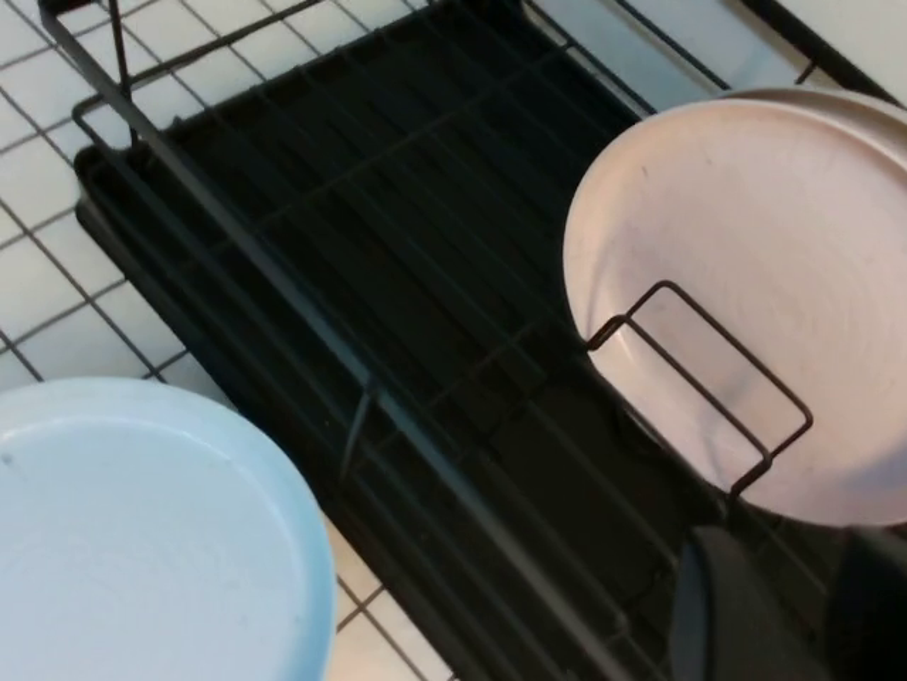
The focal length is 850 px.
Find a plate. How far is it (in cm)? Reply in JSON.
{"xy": [751, 285], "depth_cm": 40.0}
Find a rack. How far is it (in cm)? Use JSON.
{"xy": [353, 213], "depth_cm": 50.3}
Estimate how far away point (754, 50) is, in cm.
55.2
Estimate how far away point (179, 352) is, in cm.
44.2
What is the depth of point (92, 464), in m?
0.370
